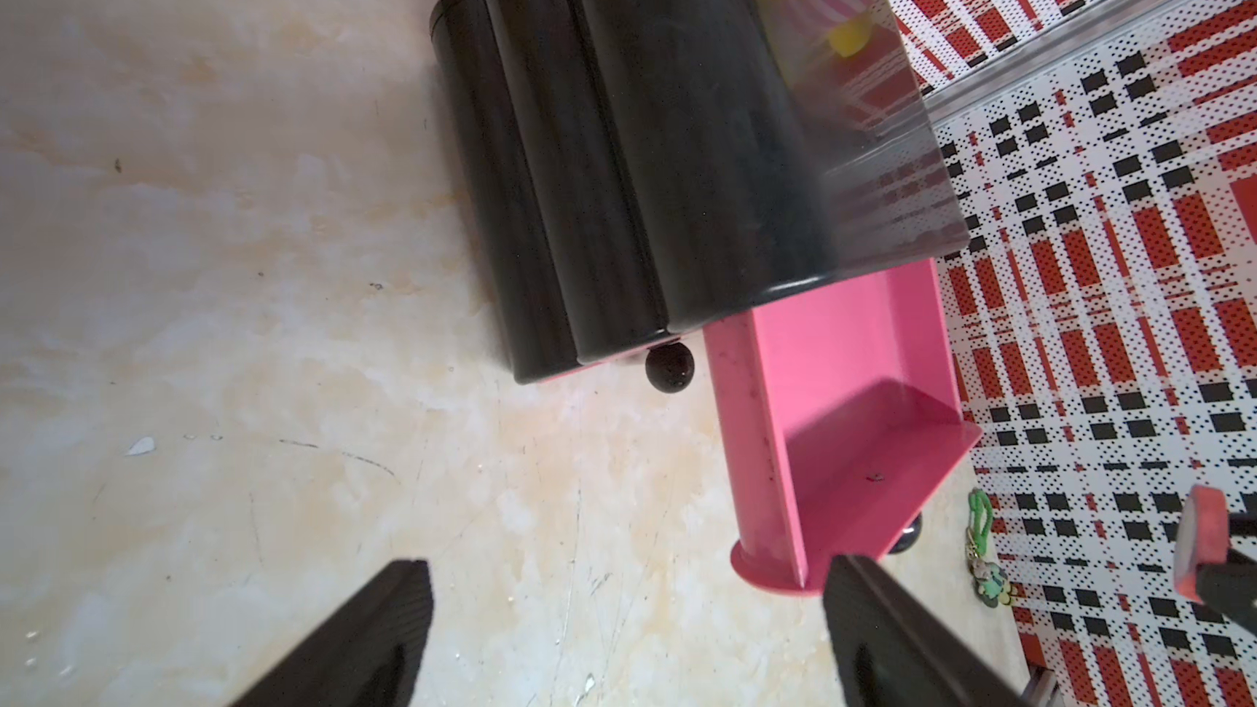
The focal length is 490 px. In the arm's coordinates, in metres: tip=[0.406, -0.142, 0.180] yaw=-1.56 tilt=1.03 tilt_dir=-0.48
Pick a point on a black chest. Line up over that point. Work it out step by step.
Black chest: pixel (640, 137)
Going straight down, the gripper lands at: (393, 548)
Error right in the image ≈ 0.020 m
Error up in the image ≈ 0.121 m
Image right, in the arm's axes = (cos(yaw), sin(yaw)) = (cos(-1.56), sin(-1.56)) = (0.011, -1.000)
Image up, in the arm's axes = (-sin(yaw), cos(yaw)) = (1.000, 0.011)
Move = error right * image right + error up * image up = 0.020 * (0.011, -1.000) + 0.121 * (1.000, 0.011) = (0.121, -0.019) m
Target = tip + move = (0.406, -0.142) + (0.121, -0.019) = (0.527, -0.161) m
Length of the move = sqrt(0.121^2 + (-0.019)^2) = 0.122 m
Already lined up (within 0.02 m)? 0.122 >= 0.02, so no
